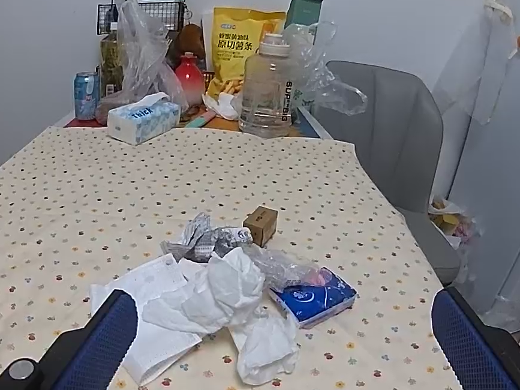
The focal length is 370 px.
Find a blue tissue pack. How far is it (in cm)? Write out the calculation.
Location: (313, 296)
Endpoints: (311, 284), (325, 319)
Size in the image = √((325 - 311)² + (319 - 284)²) = 38 px
Physical size ≈ 3.7 cm
Depth = focal length · physical size / size in the image = 370 · 3.7 / 38 = 36.0 cm
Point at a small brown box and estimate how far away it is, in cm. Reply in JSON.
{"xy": [260, 223], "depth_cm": 43.4}
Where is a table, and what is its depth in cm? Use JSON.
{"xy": [42, 223], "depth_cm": 41.1}
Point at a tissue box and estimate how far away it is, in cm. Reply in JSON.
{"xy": [143, 116], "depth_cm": 67.8}
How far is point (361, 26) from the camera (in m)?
1.18
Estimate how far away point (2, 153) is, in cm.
116.1
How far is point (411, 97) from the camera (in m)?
1.21
